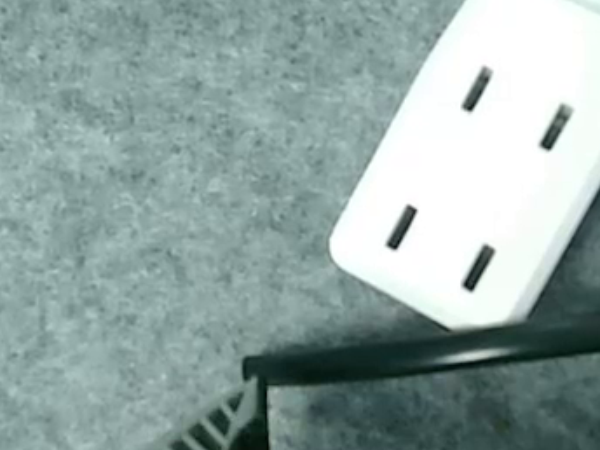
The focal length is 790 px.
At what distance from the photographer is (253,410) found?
4.33 inches

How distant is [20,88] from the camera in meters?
0.147

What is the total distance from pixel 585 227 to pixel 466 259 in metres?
0.028

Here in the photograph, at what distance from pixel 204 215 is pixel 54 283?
30 millimetres

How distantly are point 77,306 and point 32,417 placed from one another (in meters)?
0.022

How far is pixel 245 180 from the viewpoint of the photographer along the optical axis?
0.136 meters

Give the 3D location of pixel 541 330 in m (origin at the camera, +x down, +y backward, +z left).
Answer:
(0.014, -0.104, -0.032)

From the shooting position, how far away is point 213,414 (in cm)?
11.1

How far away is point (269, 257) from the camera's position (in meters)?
0.134

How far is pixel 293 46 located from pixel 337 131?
1.7 centimetres

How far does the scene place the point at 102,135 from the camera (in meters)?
0.143

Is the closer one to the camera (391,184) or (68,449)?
(391,184)

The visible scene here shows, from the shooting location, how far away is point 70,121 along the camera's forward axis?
144mm

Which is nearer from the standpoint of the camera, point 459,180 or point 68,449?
point 459,180

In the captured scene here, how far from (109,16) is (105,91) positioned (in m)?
0.013

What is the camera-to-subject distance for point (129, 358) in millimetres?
139

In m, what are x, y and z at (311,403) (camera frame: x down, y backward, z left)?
(0.030, -0.131, -0.002)

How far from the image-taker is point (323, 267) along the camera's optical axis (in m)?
0.132

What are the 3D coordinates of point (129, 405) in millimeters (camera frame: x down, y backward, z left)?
(32, -139, 30)

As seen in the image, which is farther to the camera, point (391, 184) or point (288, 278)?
point (288, 278)

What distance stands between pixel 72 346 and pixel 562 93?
9.3cm
